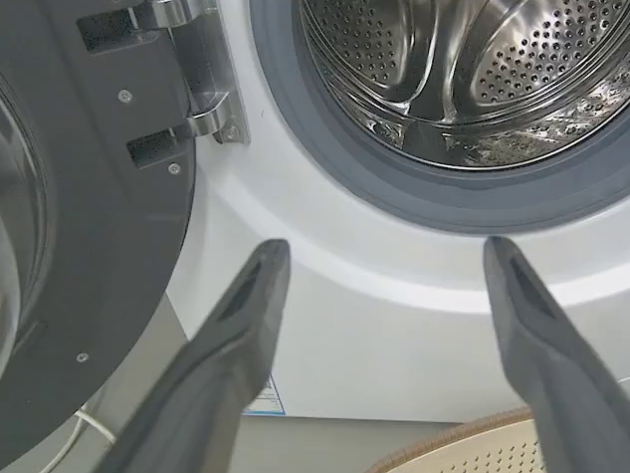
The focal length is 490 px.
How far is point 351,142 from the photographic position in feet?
1.34

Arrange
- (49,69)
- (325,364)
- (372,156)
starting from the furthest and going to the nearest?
(325,364)
(372,156)
(49,69)

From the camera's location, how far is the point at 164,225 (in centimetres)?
36.0

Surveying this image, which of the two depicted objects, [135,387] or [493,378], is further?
[135,387]

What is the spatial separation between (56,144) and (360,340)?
0.32m

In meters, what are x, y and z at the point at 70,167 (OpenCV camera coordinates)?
(-0.142, -0.041, 0.310)

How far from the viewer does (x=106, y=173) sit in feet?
1.06

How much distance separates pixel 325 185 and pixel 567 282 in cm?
23.7

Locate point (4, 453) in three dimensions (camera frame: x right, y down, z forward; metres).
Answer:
(-0.218, 0.154, 0.381)

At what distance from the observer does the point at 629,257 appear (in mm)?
387

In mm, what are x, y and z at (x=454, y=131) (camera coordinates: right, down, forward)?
(157, -120, 542)

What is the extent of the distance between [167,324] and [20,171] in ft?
1.73

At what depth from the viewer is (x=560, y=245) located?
397 mm

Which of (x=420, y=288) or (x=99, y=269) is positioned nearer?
(x=99, y=269)

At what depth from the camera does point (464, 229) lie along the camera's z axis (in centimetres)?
40.8

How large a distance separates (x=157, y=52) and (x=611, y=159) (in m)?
0.34

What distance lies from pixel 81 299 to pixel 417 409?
379 mm

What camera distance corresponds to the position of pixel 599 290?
40.0 cm

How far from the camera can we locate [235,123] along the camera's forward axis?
38.6 centimetres

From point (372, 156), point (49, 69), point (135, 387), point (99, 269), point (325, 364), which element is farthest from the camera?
point (135, 387)

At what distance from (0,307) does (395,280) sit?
298 millimetres

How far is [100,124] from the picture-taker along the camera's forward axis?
30.7cm

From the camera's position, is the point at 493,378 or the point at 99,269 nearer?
the point at 99,269
